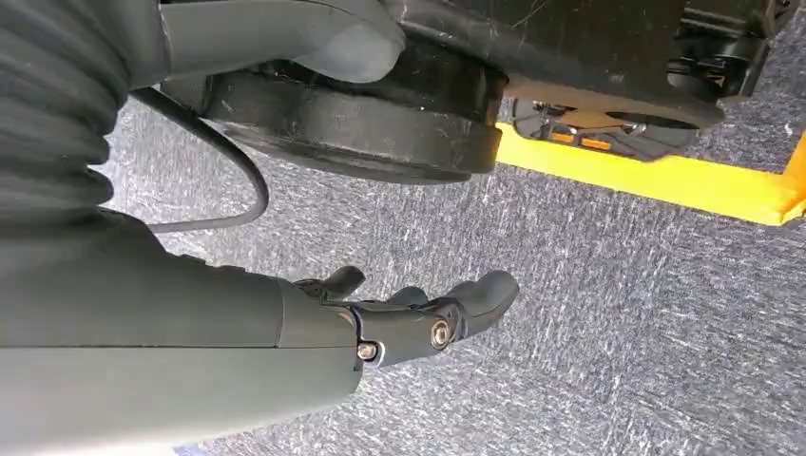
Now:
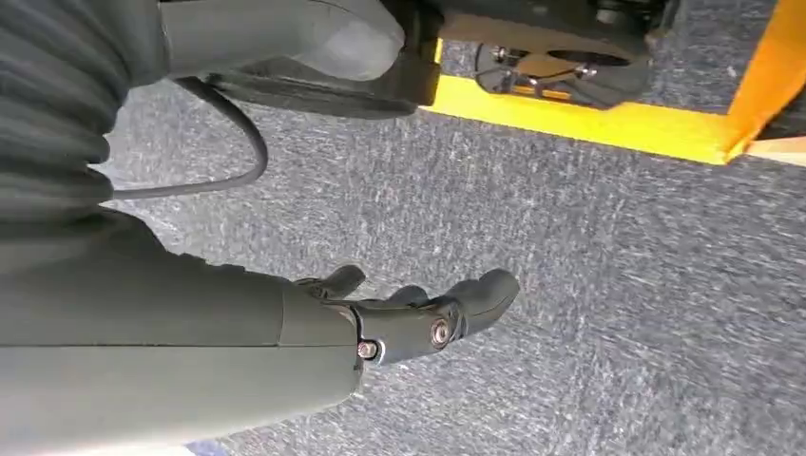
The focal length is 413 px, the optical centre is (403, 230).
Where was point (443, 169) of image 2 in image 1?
[475, 212]
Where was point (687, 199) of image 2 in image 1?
[737, 261]
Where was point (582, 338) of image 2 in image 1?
[616, 401]
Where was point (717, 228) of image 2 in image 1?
[771, 294]
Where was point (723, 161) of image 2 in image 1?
[778, 223]
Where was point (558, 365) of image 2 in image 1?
[589, 427]
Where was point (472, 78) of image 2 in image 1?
[509, 123]
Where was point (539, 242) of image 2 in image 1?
[572, 294]
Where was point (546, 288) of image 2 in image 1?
[577, 343]
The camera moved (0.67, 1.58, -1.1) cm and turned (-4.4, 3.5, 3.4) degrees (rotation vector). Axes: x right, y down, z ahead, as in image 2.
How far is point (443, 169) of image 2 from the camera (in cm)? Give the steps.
Same point in image 1: (475, 212)
Lens distortion: small
With the camera's turn undone = (475, 212) rotated by (4.4, -3.5, -3.4) degrees = (448, 177)
Parallax in y = 177 − 169 = 8 px, too small to triangulate
Estimated depth ≈ 70.1 cm
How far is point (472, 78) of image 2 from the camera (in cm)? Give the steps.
Same point in image 1: (509, 123)
Lens distortion: small
With the camera's turn undone = (509, 123) rotated by (4.4, -3.5, -3.4) degrees = (477, 85)
Parallax in y = 85 − 78 = 7 px, too small to triangulate
Estimated depth ≈ 65.1 cm
